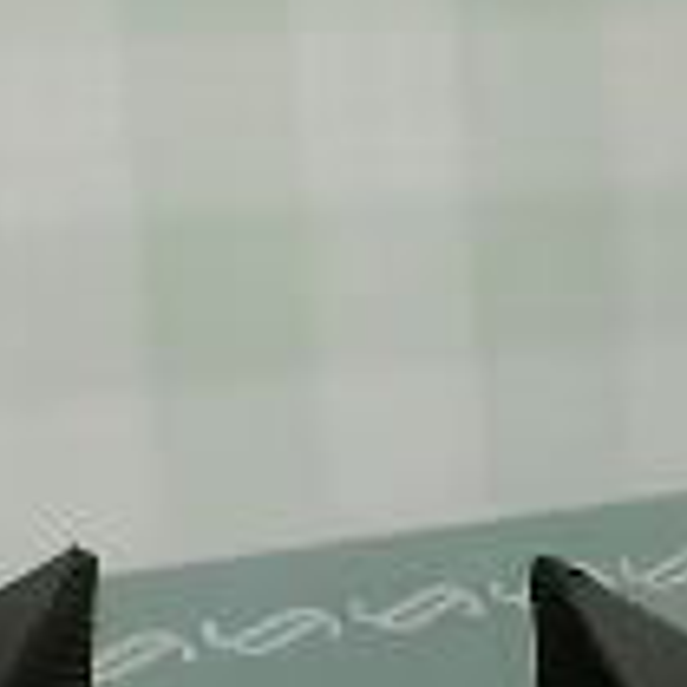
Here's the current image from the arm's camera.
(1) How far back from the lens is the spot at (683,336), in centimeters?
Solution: 39cm
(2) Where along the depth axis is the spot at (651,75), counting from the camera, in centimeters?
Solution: 39cm
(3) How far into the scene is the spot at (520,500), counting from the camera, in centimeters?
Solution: 38cm
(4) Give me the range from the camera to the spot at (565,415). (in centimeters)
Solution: 38cm
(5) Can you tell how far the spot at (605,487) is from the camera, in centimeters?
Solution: 39cm
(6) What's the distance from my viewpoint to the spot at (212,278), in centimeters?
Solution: 35cm
